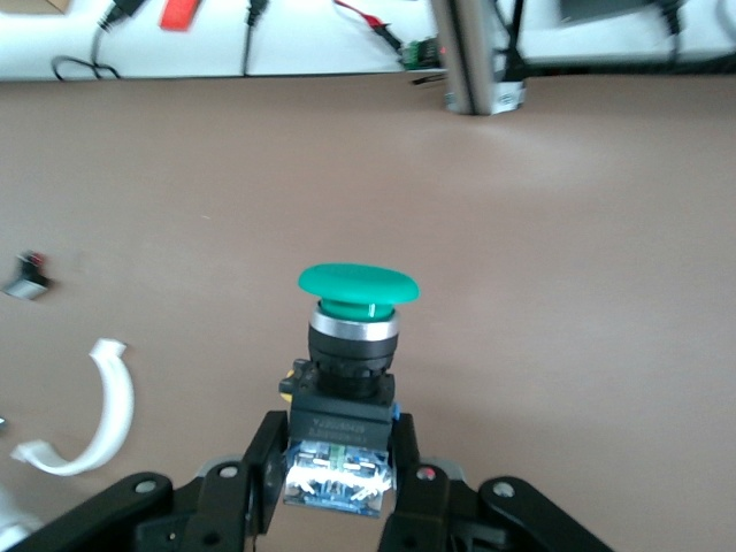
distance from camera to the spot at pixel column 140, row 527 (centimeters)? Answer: 10.0 cm
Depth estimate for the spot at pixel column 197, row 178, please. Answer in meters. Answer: 0.565 m
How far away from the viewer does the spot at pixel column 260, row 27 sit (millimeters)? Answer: 572 mm
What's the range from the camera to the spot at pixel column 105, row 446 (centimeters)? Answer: 50.0 cm
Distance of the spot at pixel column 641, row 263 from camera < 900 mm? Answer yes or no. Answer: yes
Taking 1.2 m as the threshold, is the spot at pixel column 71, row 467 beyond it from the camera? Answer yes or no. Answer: no
